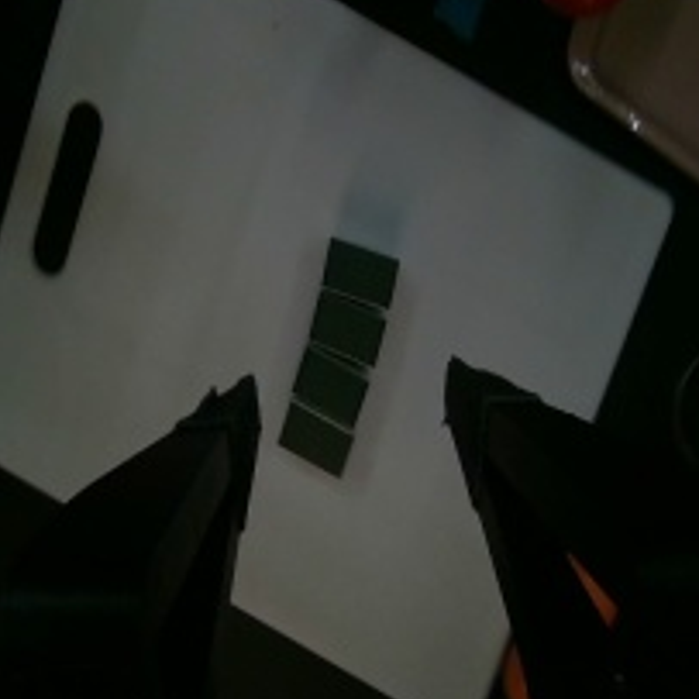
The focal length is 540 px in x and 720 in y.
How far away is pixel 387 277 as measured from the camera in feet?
0.94

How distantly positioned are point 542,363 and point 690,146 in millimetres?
118

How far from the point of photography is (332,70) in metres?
0.30

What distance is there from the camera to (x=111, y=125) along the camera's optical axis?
0.31m

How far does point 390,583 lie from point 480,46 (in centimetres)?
23.9

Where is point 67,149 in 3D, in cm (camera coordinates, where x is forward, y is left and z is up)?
(30.9, 16.7, 8.9)

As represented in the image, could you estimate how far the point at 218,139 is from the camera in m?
0.31

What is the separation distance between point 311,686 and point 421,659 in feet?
0.23

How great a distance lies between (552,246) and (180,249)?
0.701 feet

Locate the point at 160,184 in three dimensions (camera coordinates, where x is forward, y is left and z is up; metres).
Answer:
(0.309, 0.111, 0.073)

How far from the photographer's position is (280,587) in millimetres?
329

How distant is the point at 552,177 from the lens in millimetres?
304

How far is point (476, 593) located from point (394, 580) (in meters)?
0.05

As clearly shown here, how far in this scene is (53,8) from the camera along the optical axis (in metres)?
0.30

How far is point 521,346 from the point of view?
1.023 ft

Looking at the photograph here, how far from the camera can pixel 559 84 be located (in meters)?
0.30

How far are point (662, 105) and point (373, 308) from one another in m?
0.18

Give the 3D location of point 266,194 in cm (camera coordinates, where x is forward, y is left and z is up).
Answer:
(30.8, 4.8, 6.7)
